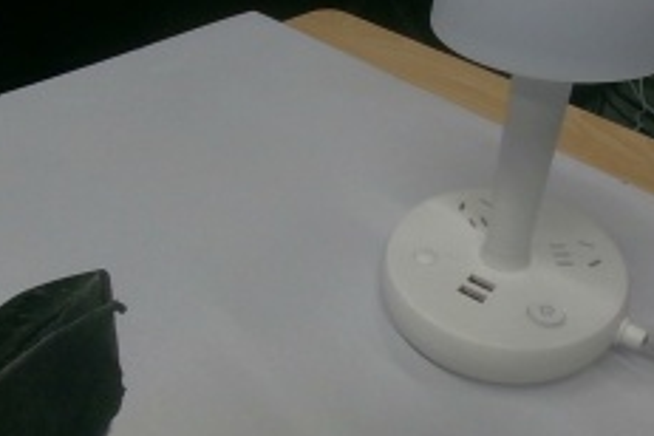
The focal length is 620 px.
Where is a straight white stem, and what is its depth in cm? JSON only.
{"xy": [539, 97], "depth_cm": 23.1}
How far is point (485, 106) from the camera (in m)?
0.508
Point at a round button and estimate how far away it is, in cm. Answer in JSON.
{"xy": [547, 315], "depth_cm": 26.8}
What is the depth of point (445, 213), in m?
0.323
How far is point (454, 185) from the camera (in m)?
0.391
